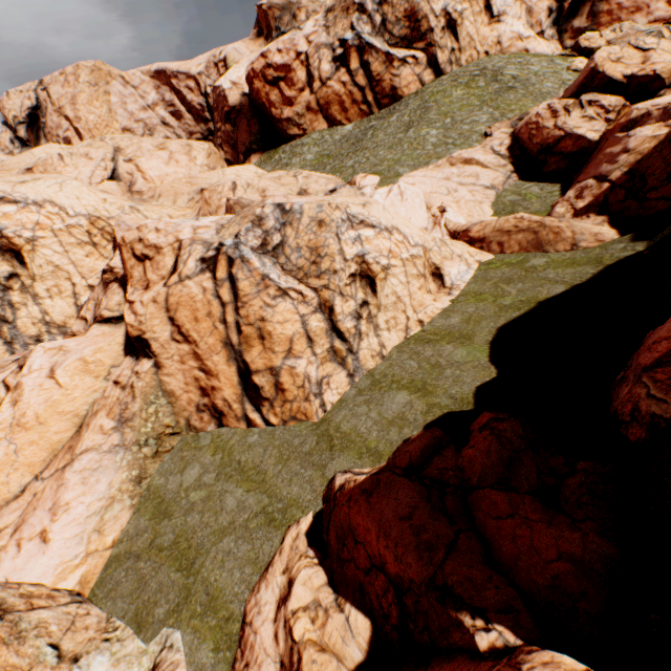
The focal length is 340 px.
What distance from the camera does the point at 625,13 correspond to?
48.8m

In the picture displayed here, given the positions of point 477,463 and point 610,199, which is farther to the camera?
point 610,199

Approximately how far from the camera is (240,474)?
12.8 metres

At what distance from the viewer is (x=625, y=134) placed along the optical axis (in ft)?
60.3

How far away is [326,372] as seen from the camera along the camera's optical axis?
45.7 feet

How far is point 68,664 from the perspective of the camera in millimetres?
8805

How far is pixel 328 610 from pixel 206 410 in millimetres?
9834

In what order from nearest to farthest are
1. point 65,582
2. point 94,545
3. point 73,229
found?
point 65,582 < point 94,545 < point 73,229

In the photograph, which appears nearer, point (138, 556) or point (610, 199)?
point (138, 556)

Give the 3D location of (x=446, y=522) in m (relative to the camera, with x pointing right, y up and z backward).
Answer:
(2.54, -4.30, -7.71)

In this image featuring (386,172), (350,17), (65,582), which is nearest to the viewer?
(65,582)

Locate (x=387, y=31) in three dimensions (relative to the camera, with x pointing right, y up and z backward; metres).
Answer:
(6.68, 39.07, -43.19)

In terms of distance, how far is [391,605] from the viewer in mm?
7320

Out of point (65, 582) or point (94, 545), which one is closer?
point (65, 582)

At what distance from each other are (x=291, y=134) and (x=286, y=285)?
43735mm

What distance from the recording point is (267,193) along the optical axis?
27.8 metres

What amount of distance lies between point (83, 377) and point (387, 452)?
15192mm

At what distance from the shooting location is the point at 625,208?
16484 mm

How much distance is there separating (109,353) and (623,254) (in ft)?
79.9

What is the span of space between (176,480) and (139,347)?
21.3 feet

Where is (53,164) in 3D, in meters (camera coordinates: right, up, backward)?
(-31.57, 19.22, -37.62)

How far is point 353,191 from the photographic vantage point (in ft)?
69.8

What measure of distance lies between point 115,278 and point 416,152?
27293 mm
